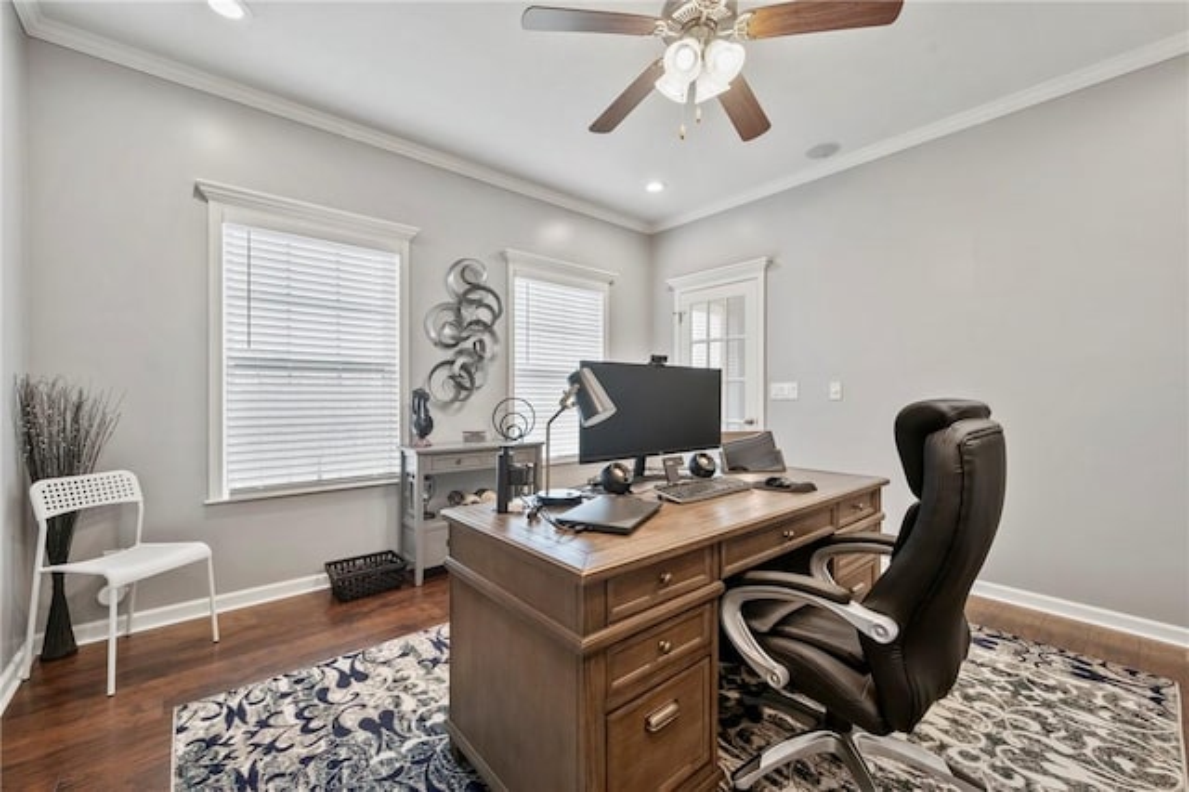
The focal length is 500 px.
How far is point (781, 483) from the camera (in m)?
1.936
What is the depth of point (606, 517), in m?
1.466
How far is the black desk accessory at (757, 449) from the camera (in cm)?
228.3
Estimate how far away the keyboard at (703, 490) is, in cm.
185.1
